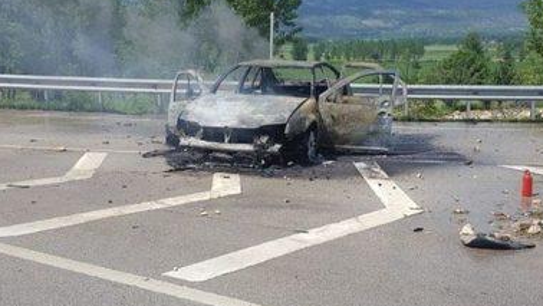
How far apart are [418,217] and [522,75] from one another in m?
36.4

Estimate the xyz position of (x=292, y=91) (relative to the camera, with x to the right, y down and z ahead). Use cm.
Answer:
(33, -97, 1213)

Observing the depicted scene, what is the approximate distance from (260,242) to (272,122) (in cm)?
389

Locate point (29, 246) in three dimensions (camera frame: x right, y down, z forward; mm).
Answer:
(-2018, 777, 6538)

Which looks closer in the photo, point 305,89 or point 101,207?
point 101,207

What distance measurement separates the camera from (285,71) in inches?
486

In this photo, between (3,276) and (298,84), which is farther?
(298,84)

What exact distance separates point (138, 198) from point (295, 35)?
163 ft

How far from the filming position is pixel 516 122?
56.6 feet

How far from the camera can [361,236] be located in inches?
278

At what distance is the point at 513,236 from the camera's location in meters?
7.20

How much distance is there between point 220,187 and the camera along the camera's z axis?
30.8 feet

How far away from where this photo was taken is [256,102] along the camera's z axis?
36.4ft

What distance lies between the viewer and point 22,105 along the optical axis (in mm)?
19119

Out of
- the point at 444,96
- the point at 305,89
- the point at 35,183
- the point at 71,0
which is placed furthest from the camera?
the point at 71,0

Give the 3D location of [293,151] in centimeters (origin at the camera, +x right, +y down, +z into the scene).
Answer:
(31, -2, 1080)

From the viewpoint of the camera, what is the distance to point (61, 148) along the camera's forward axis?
12.4 m

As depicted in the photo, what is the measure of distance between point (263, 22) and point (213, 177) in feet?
142

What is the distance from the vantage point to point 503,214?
8124 millimetres

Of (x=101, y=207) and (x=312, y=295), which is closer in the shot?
(x=312, y=295)

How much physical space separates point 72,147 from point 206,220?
573 cm

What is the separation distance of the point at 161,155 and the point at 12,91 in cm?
1385

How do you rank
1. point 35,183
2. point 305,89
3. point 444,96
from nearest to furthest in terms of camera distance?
point 35,183 → point 305,89 → point 444,96
